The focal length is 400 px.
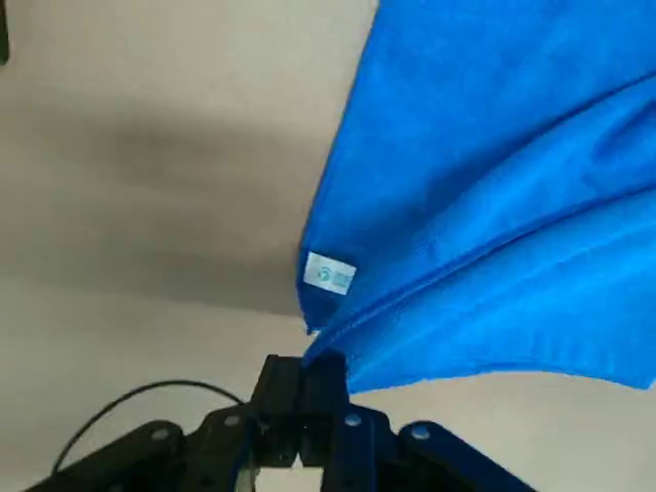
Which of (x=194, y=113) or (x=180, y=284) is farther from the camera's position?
(x=180, y=284)

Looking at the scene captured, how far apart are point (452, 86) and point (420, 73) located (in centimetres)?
2.1

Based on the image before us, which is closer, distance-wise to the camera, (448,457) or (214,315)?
(448,457)

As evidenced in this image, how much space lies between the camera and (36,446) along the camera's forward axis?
30.0 cm

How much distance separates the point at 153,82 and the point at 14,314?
176 millimetres

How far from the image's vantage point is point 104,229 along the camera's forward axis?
0.785 feet

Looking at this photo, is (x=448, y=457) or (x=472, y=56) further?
(x=472, y=56)

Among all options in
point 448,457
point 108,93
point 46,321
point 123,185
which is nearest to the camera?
point 448,457

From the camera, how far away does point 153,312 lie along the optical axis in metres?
0.268

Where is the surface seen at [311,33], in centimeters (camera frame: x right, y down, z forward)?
(-1.1, -11.7, 21.2)

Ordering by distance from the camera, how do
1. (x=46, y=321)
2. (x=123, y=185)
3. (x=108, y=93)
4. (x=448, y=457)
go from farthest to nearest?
(x=46, y=321), (x=123, y=185), (x=108, y=93), (x=448, y=457)

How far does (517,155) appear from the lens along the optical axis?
0.810 feet

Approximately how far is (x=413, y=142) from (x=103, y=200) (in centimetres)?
18.9

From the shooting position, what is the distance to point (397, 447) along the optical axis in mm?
98

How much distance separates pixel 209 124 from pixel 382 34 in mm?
108

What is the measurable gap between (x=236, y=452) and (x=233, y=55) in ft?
0.643

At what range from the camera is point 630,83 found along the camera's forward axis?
0.246 meters

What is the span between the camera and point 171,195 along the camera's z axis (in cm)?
23.7

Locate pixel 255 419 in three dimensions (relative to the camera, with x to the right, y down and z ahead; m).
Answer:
(-0.020, 0.045, 0.105)

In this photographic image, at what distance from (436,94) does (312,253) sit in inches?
4.86

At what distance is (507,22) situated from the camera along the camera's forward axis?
0.730ft

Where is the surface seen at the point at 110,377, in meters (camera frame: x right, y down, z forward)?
(-0.160, 0.092, 0.284)

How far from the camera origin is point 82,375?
0.920 ft
